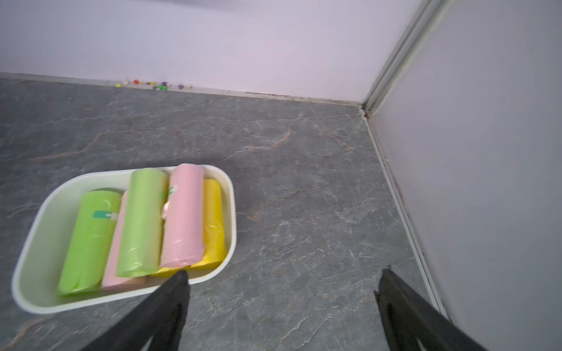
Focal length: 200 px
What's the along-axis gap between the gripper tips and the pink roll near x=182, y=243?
approx. 122 mm
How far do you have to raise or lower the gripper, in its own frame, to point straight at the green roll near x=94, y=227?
down 101 mm
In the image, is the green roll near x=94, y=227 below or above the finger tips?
above
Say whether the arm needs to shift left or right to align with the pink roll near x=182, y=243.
left
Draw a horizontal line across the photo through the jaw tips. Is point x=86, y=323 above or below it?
below
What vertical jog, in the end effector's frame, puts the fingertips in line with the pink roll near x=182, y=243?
down 99 mm
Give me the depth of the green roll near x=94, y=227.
approx. 277 mm
